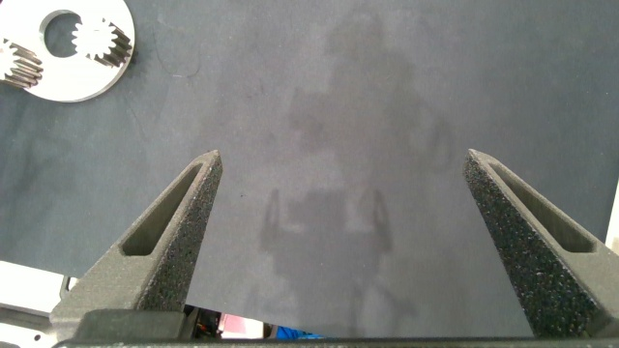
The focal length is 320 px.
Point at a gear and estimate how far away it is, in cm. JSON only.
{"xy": [102, 43], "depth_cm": 29.4}
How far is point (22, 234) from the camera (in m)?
0.324
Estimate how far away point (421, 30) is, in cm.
33.1
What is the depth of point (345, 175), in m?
0.326
